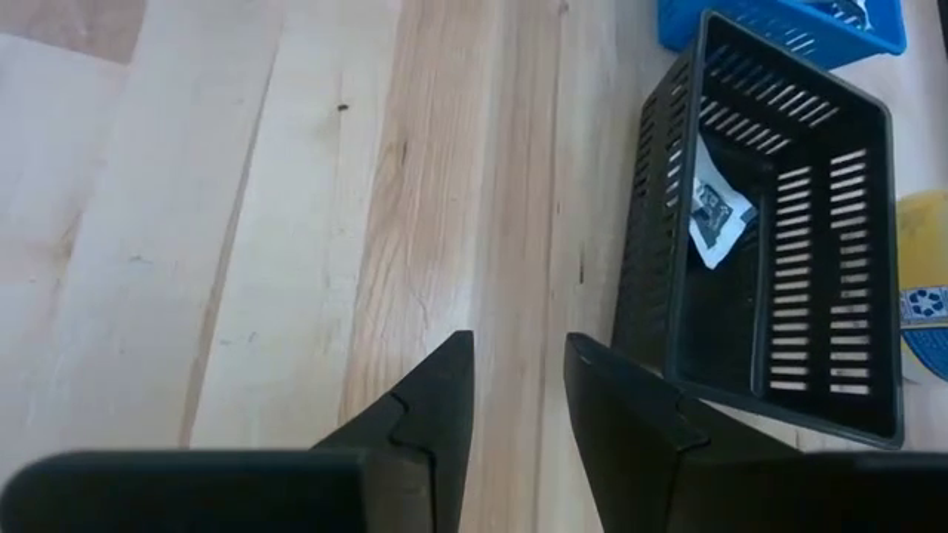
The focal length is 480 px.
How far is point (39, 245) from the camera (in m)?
0.143
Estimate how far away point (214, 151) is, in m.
0.166
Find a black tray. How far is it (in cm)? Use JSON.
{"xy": [770, 239], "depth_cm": 24.5}
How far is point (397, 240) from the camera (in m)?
0.183
